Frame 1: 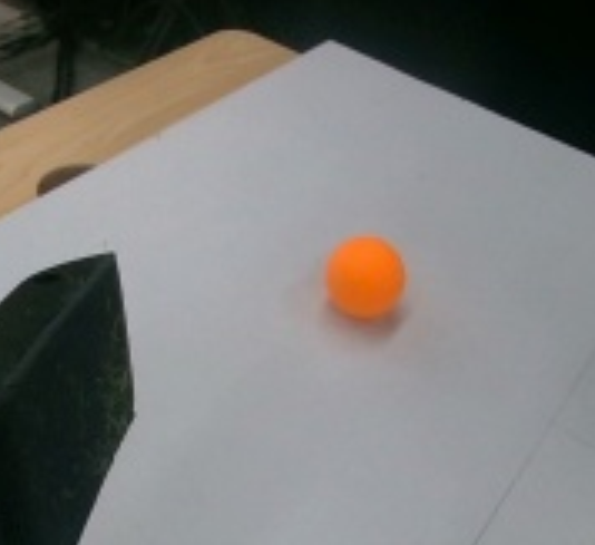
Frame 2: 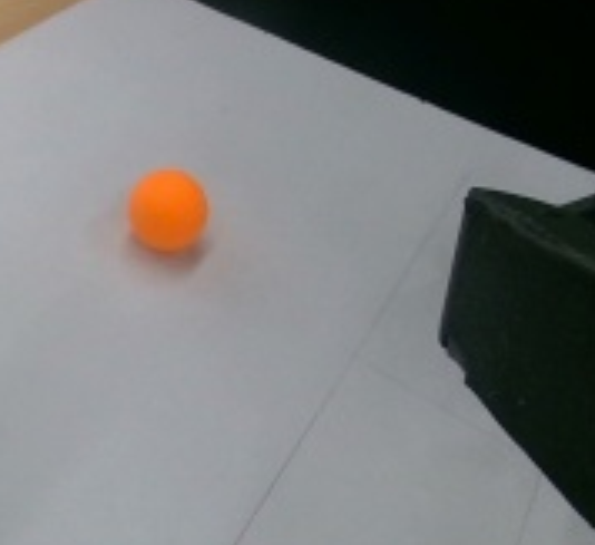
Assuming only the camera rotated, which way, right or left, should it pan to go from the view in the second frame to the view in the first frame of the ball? left
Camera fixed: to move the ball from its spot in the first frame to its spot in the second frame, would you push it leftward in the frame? yes
